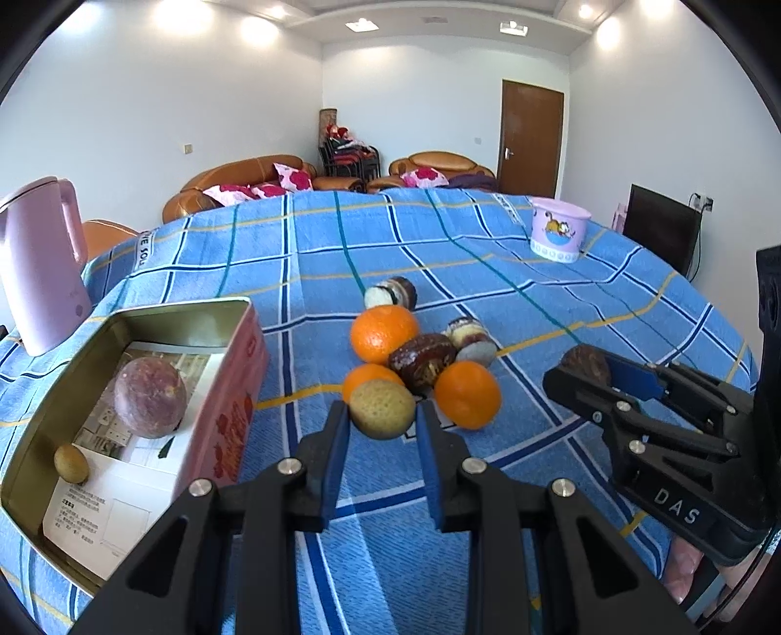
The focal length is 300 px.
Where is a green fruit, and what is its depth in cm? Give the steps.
Pixel: (380, 406)
Edges: (382, 380), (382, 439)
Apparent span = 439 - 380 = 59 px
Actual span ≈ 2.4 cm
Distance = focal length × actual span / apparent span = 300 × 2.4 / 59 = 12.2 cm
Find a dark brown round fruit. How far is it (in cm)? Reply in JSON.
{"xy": [150, 393], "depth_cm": 12.4}
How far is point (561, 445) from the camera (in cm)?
14.6
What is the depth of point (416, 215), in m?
0.43
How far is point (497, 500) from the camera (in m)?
0.06
